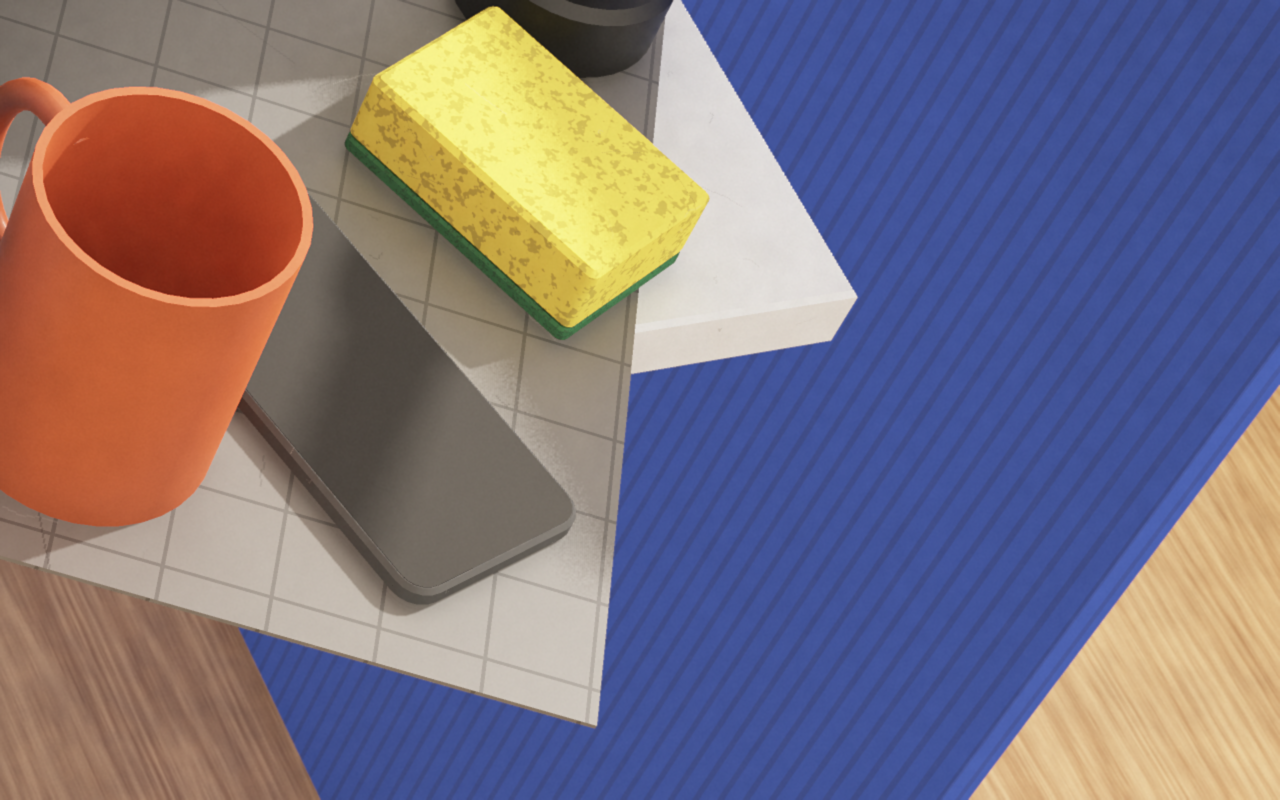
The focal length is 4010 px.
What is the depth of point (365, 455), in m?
1.271
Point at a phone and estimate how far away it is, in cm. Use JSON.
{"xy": [395, 432], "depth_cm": 128.1}
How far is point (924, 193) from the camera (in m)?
1.759
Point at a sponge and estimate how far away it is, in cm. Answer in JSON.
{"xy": [526, 171], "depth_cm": 133.8}
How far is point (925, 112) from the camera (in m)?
1.750
